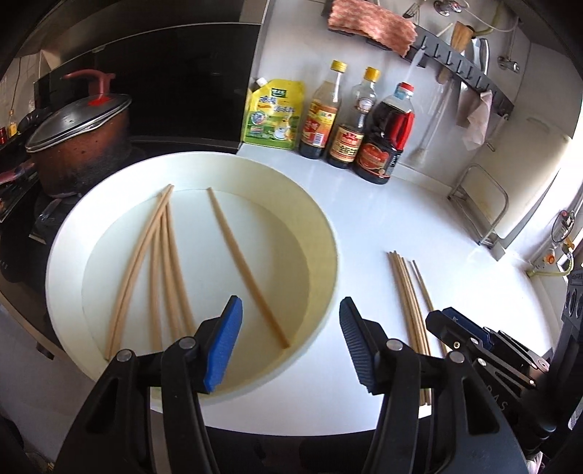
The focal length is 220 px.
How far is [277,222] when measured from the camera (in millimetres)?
285

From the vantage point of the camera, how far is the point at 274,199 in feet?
0.933

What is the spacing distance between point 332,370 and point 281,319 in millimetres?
76

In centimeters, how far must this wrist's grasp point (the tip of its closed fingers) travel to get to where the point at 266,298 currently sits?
8.7

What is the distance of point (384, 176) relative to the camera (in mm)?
483

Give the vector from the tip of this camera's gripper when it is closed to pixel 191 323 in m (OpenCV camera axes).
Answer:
(-0.086, 0.034, 0.041)

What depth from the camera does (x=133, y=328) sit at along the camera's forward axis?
0.500 feet

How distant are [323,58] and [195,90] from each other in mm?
296

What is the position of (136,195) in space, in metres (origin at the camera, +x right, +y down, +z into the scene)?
(-0.207, -0.065, 0.242)

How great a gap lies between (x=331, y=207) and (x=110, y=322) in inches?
14.35

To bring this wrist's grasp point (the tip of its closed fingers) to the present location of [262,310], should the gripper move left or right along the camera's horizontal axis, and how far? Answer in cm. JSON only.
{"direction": "left", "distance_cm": 2.7}

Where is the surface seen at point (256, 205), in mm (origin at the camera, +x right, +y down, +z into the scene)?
(-47, -54, 300)

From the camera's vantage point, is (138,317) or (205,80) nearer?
(138,317)

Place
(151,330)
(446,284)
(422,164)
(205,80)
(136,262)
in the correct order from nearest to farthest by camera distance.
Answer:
(151,330)
(136,262)
(446,284)
(205,80)
(422,164)

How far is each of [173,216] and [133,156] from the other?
6.17 inches

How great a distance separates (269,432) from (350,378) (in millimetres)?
98

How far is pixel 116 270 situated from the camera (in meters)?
0.184

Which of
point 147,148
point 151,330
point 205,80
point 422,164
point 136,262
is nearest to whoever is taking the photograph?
point 151,330

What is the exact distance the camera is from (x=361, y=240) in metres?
0.342

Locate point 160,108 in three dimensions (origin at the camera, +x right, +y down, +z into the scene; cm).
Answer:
(-30.8, -32.0, 38.7)

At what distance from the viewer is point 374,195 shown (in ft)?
1.503

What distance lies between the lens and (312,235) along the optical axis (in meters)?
0.244

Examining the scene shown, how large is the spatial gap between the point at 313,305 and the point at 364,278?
0.117 metres

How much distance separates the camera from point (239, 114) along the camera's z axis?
0.417m

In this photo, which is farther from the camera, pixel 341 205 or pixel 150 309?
pixel 341 205

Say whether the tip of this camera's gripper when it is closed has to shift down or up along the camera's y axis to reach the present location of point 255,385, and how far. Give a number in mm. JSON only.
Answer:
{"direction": "down", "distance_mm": 45}
